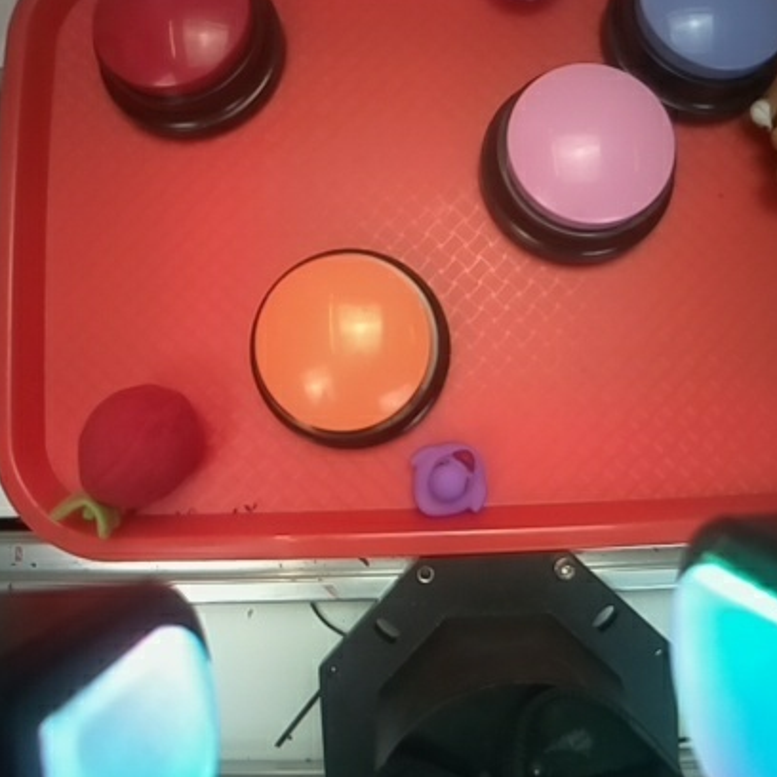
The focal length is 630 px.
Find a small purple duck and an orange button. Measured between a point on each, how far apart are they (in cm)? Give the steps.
Small purple duck: at (444, 480), depth ≈ 26.6 cm
Orange button: at (347, 345), depth ≈ 25.4 cm
Gap in the image plane ≈ 6.8 cm
Depth gap = 26.6 - 25.4 = 1.2 cm
Straight-line distance = √(gap in the image plane² + depth gap²) = √(6.8² + 1.2²) = 6.9 cm
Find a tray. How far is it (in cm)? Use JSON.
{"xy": [709, 444], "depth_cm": 28.6}
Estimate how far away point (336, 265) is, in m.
0.257
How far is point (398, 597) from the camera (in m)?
0.264
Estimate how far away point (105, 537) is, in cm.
26.0
